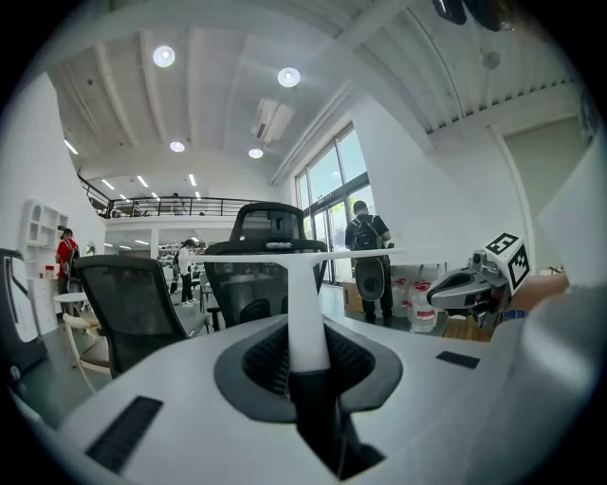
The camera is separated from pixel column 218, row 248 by 0.45 metres.
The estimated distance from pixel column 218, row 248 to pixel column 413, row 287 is 1.89 metres.
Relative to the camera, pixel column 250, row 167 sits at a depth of 5.66 metres.
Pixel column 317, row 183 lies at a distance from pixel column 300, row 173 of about 1.20 metres.
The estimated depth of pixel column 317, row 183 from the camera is 4.66 metres.
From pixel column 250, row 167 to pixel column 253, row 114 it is 2.32 metres.
